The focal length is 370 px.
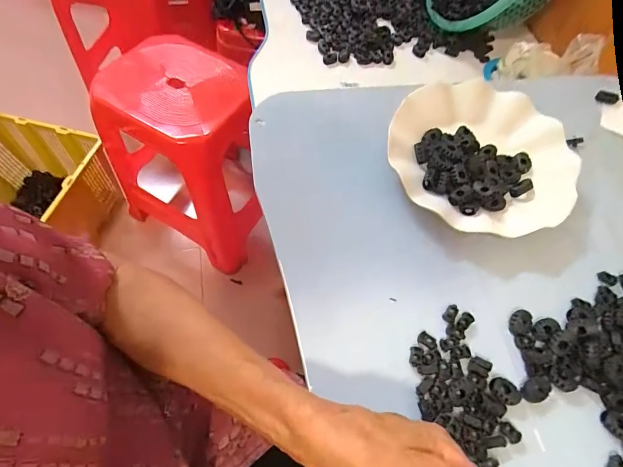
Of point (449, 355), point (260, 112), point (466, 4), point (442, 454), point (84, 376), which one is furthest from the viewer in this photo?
point (466, 4)

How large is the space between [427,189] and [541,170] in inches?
4.79

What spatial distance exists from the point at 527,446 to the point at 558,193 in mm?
220

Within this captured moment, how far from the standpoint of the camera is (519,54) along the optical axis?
0.508m

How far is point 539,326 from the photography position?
11.99 inches

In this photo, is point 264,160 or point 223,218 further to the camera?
point 223,218

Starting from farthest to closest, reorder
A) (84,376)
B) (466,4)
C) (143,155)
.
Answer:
(143,155), (466,4), (84,376)

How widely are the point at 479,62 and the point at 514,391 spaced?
0.482 m

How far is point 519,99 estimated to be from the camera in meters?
0.375

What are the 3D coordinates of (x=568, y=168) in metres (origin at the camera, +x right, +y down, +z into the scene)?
(0.251, -0.063, 0.358)

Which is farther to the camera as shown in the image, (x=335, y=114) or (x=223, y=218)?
(x=223, y=218)

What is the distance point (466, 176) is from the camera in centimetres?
34.8

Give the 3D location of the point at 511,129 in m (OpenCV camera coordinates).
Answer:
(0.211, -0.110, 0.387)

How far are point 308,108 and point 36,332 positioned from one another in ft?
1.127

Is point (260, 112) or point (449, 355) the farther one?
point (260, 112)

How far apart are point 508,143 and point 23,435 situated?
1.503 feet

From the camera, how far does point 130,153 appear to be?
100.2 centimetres

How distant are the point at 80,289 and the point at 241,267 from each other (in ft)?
2.728

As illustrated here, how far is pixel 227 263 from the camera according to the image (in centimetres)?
109.4

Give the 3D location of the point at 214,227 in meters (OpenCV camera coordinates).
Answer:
(-0.273, -0.017, 1.032)

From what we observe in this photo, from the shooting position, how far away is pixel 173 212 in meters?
1.021

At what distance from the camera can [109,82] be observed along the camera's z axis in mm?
784

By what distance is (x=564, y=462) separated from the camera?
0.872 feet
